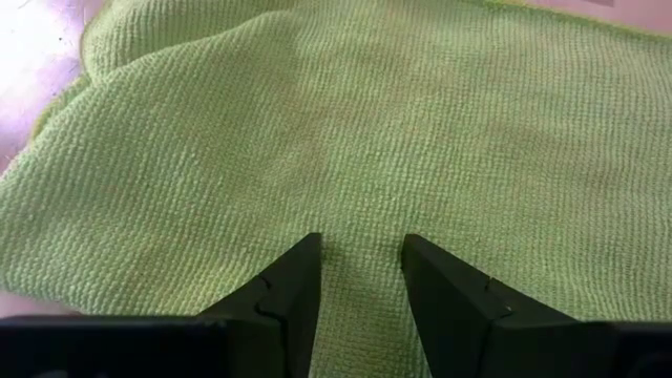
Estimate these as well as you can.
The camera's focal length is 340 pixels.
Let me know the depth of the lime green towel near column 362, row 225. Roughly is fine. 4 inches.
